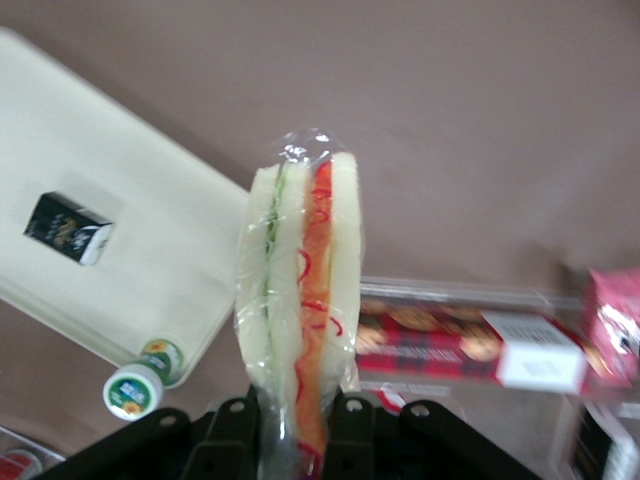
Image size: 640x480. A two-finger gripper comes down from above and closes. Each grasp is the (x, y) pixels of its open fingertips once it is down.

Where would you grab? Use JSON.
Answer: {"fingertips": [[59, 257], [91, 194]]}

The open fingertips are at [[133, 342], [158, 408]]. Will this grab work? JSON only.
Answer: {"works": true}

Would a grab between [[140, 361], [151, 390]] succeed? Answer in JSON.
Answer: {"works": false, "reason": "too_narrow"}

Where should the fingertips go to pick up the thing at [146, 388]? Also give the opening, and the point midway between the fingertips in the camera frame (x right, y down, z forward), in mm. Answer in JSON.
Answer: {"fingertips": [[114, 360], [171, 401]], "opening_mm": 77, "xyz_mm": [-199, 154, 419]}

